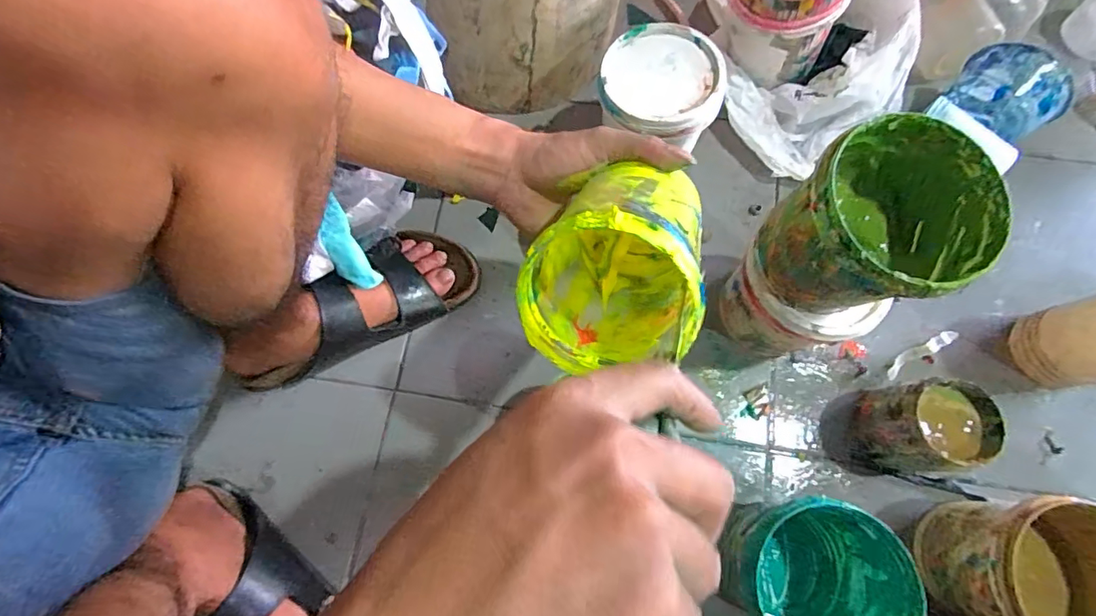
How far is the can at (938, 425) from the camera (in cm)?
49.5
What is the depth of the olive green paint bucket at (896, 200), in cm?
39.7
